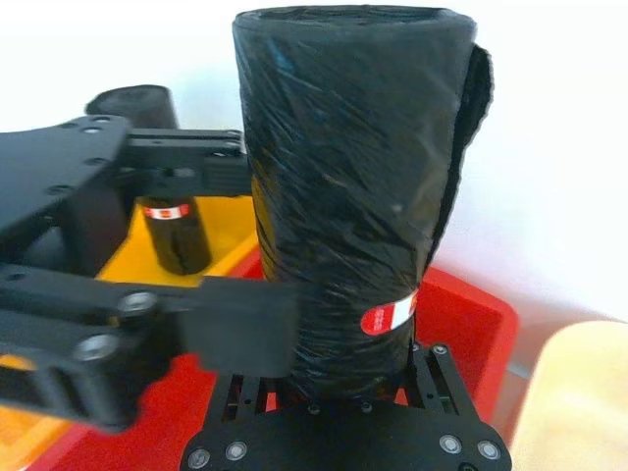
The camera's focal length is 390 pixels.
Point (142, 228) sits 39.1 centimetres from the camera.
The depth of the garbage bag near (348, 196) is 7.9 centimetres.
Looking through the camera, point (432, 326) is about 28.2 centimetres away.
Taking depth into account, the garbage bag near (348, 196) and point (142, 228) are 36.2 centimetres apart.
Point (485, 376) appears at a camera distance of 21.5 centimetres.
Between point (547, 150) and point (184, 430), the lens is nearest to point (547, 150).
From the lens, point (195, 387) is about 26.6 centimetres away.
